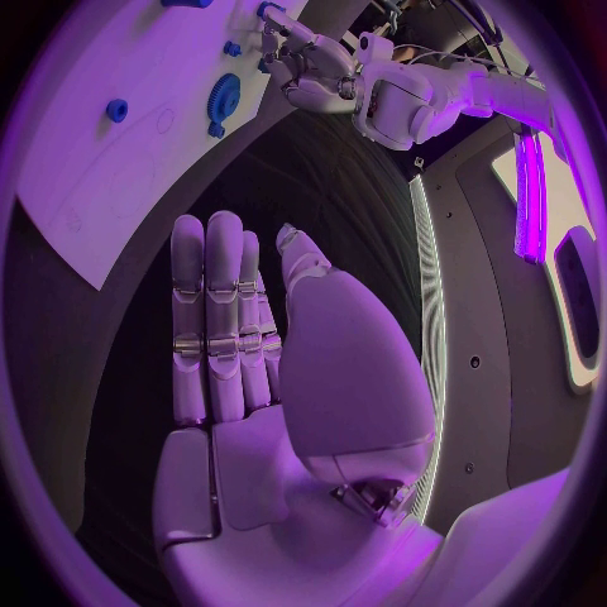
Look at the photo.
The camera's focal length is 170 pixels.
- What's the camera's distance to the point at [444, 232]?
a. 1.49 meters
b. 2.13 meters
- a
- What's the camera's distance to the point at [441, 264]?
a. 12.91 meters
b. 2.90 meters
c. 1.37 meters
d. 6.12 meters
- c
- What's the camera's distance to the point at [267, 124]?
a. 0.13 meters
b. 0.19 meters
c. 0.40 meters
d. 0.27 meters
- c
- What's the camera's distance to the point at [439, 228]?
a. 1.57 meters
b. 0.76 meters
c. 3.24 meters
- a
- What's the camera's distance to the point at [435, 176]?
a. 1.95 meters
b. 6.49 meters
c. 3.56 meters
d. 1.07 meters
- a
